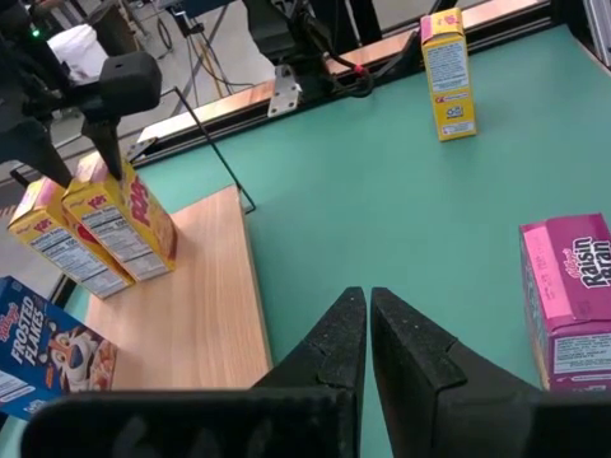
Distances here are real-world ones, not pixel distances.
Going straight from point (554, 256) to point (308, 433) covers 20.7 cm.
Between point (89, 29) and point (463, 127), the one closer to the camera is point (463, 127).
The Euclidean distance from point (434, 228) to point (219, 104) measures 53.8 cm.
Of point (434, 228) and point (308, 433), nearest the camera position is point (308, 433).
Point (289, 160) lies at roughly 57.8 cm from the camera.
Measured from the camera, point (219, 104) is 79.0 cm away.
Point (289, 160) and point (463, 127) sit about 23.5 cm from each other.
